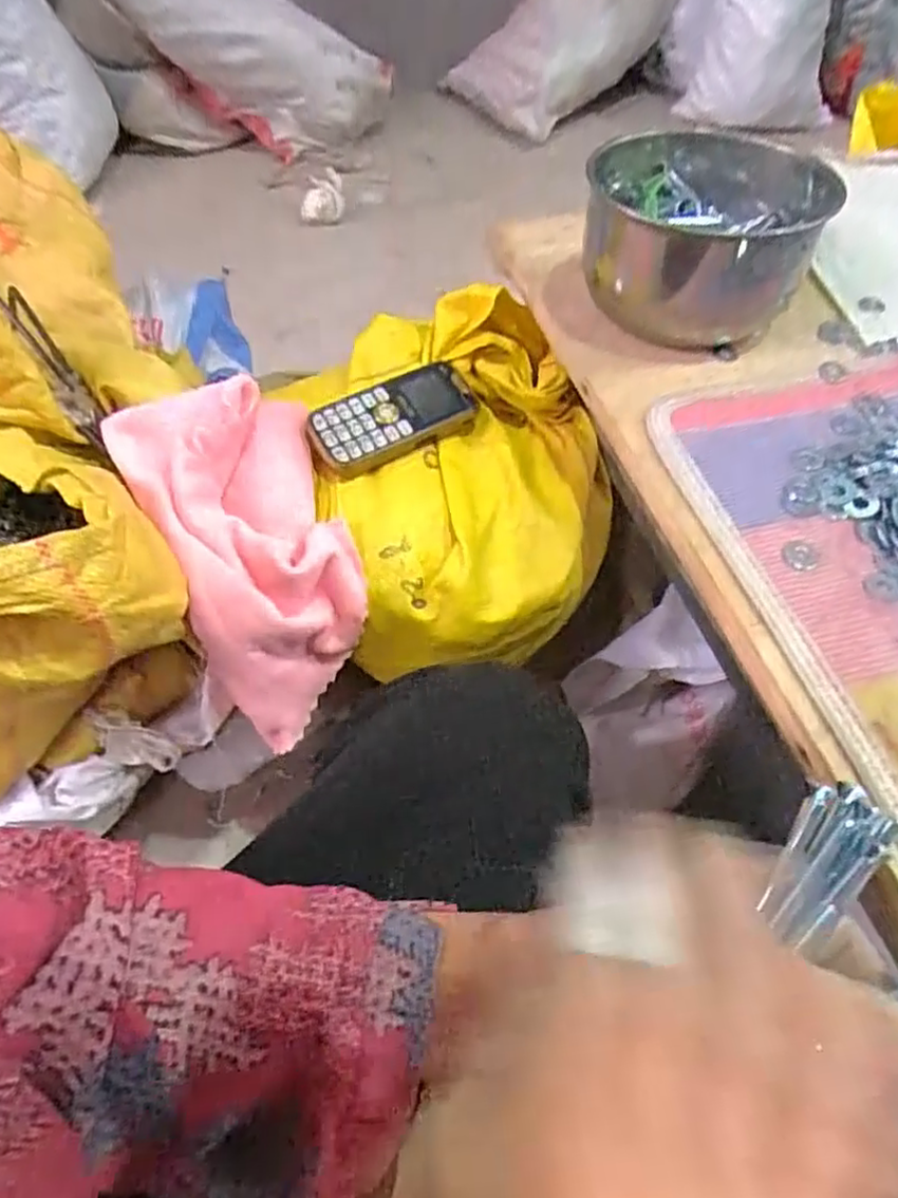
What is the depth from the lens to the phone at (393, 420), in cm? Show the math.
Edge pixels: (312, 454), (469, 389)
True size parallel to the image plane ≈ 12.7 cm
Size in the image = √((469 − 312)² + (454 − 389)²) = 170 px
Focal length ≈ 700 px
Distance from the camera = focal length × true size / size in the image = 700 × 12.7 / 170 = 52.3 cm
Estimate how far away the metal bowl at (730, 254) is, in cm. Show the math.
Edge pixels: (586, 208), (842, 208)
True size parallel to the image plane ≈ 19.0 cm
Size in the image = 842 − 586 = 256 px
Distance from the camera = focal length × true size / size in the image = 700 × 19.0 / 256 = 52.0 cm
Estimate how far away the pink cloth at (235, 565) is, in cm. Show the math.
Edge pixels: (146, 403), (294, 747)
True size parallel to the image plane ≈ 26.9 cm
Size in the image = √((294 − 146)² + (747 − 403)²) = 374 px
Distance from the camera = focal length × true size / size in the image = 700 × 26.9 / 374 = 50.3 cm
